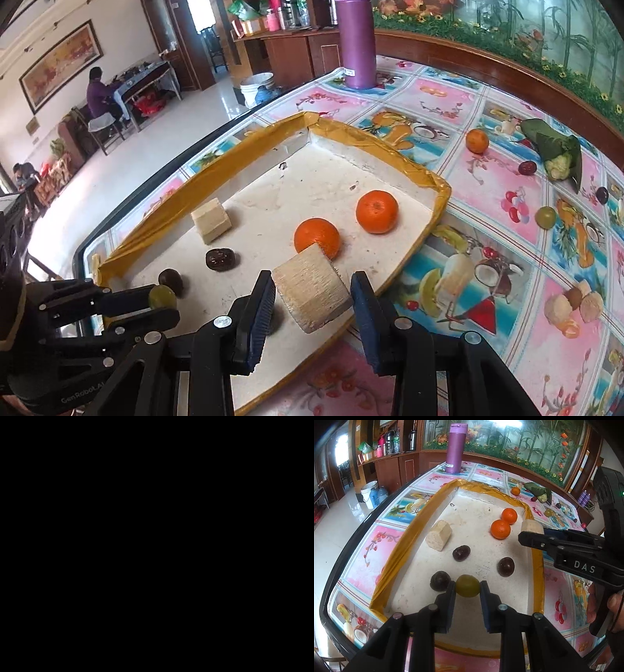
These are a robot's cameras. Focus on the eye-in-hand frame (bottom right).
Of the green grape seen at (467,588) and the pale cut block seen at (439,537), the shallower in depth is the green grape.
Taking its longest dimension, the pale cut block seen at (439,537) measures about 4 cm.
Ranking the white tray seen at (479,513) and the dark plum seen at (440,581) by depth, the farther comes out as the white tray.
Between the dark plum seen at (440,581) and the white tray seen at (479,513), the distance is 17 cm.
